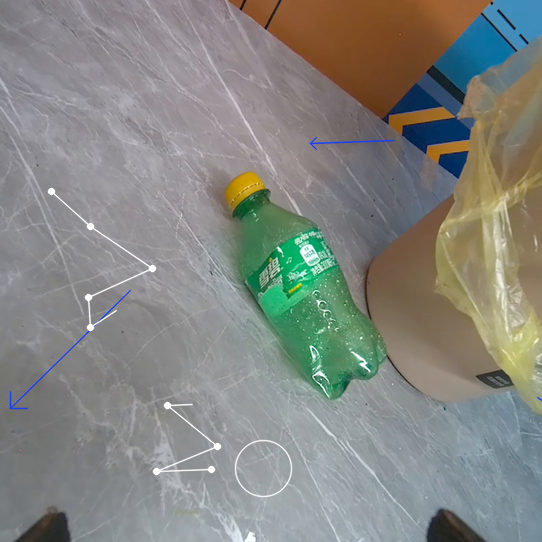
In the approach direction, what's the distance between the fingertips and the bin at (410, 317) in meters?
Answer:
0.217 meters
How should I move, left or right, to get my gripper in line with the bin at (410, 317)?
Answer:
right
